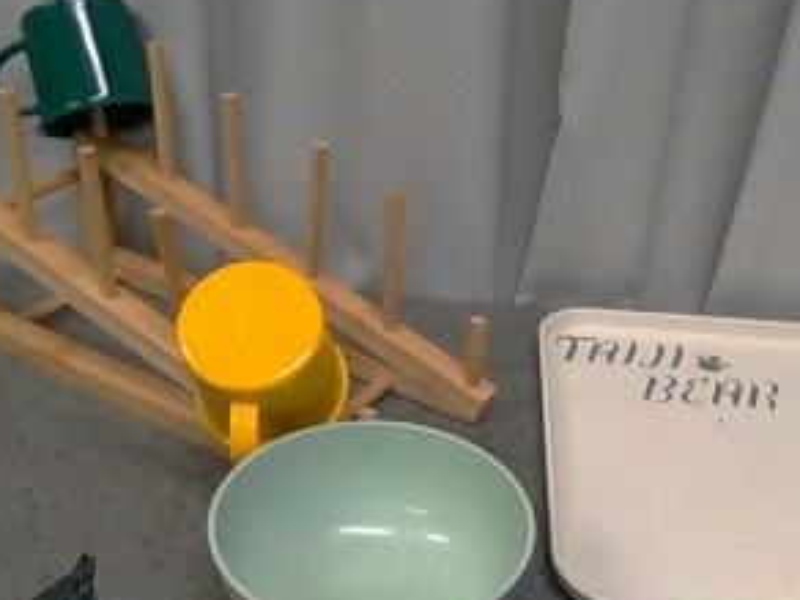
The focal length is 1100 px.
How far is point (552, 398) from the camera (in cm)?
65.2
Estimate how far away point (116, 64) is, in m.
0.66
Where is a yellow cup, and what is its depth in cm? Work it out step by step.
Pixel: (264, 357)
Edge pixels: (225, 266), (289, 432)
Span in pixels = sqrt((289 - 225)^2 + (432 - 266)^2) = 178 px
Actual span: about 8.3 cm
Distance = focal length * actual span / span in pixels = 1100 * 8.3 / 178 = 51.3 cm
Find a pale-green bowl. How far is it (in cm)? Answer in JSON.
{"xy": [373, 543], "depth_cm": 51.7}
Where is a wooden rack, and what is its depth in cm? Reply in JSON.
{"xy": [116, 289], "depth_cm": 58.5}
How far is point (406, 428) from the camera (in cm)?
51.9
